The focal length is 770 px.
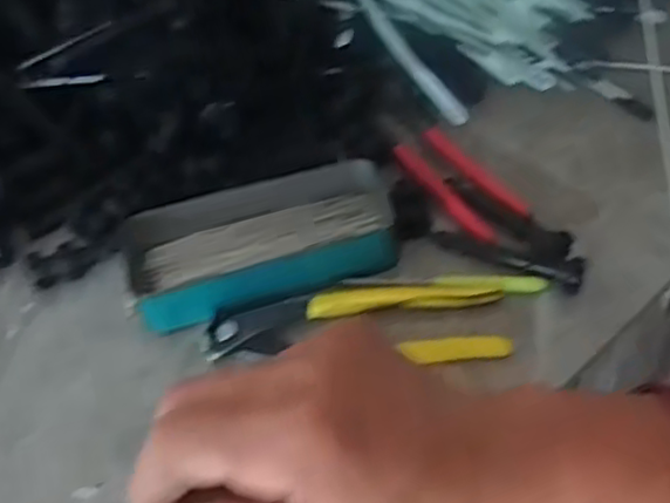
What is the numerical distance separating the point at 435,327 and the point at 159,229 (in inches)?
6.59

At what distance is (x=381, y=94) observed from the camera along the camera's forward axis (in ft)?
1.786

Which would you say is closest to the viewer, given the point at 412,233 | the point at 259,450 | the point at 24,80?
the point at 259,450

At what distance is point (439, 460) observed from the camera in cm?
22.8

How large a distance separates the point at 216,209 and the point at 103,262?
3.09 inches

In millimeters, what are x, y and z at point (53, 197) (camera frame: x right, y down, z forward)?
(-176, -34, 507)

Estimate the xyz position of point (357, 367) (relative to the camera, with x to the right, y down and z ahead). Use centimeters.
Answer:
(0.7, 3.5, 23.8)

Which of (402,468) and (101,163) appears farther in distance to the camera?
(101,163)

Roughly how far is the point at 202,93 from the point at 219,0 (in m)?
0.075

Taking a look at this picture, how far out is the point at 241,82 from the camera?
1.696 feet

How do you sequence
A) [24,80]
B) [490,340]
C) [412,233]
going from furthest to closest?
[24,80] > [412,233] > [490,340]

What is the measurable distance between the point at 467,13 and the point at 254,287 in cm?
25.1

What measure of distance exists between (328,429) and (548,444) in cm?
7.4

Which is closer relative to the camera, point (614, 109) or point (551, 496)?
point (551, 496)

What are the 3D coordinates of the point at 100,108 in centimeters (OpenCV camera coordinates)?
(-15.2, -9.4, 52.0)

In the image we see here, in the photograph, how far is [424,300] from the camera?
0.436 meters

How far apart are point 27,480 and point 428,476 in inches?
10.16

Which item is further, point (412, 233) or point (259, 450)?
point (412, 233)

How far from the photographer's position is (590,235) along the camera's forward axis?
18.56 inches

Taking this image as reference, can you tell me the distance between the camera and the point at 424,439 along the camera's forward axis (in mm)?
229

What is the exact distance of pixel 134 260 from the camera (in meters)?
0.445

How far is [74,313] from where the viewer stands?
47.1cm

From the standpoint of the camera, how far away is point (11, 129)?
0.514m
